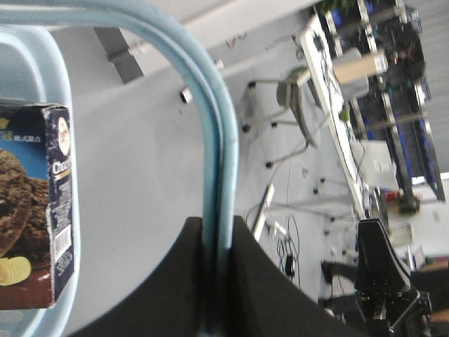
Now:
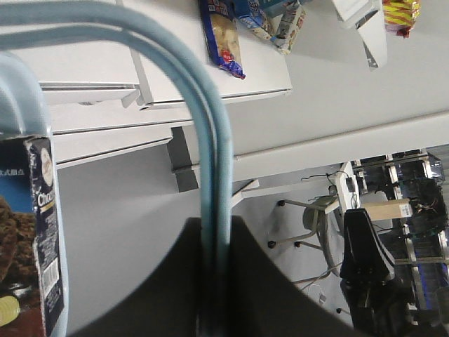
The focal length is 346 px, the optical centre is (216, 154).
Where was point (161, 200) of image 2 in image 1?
[102, 96]
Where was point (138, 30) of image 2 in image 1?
moved
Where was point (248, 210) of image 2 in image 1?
hidden
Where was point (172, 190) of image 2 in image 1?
[114, 84]
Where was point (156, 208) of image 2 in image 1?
[97, 105]
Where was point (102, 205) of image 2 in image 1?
hidden
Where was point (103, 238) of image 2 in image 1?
hidden
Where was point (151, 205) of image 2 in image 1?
[91, 103]
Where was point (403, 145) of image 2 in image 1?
out of view
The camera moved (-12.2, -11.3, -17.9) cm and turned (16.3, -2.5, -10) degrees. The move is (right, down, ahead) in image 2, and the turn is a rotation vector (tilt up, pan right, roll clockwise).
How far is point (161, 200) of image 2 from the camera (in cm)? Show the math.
Match in image 1: (102, 96)
Lens distortion: small
Corrected for the turn = (102, 96) rotated by (-16.3, 2.5, 10) degrees = (123, 178)
Parallax in x = 123 - 161 = -38 px
Pixels from centre = 123 - 216 = -93 px
Depth = (focal length · move right - pixels from centre · move ahead) / parallax = (346 · (-12.2) - (-93) · (-17.9)) / (-38) = (-4221.2 - 1664.7) / (-38) = -5885.9 / (-38) = 154.9 cm
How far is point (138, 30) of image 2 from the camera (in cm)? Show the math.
Match in image 1: it moved, so can't triangulate
Depth ≈ 8.9 cm
